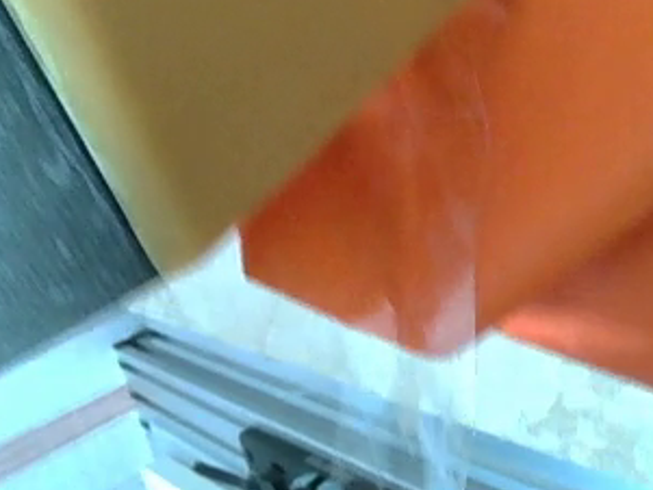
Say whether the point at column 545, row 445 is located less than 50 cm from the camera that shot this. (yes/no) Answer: Yes.
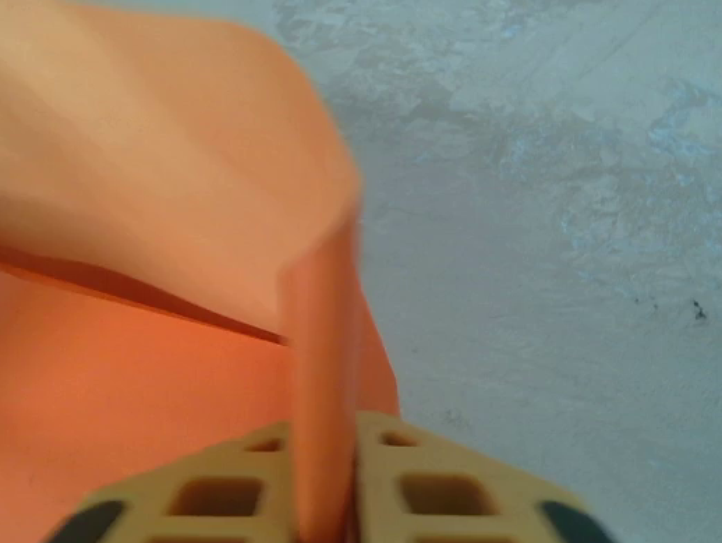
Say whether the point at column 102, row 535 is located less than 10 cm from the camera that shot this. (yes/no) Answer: Yes.
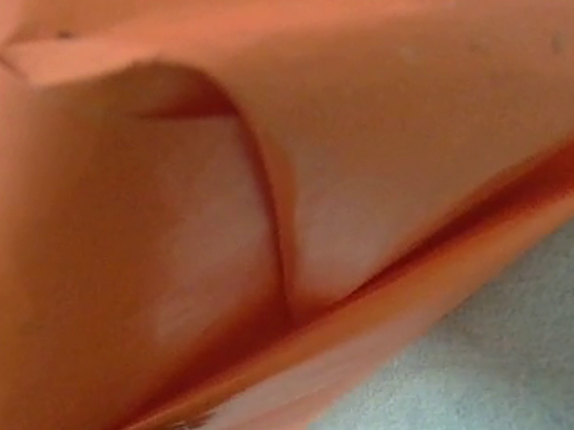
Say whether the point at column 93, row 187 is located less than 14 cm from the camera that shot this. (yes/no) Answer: Yes.
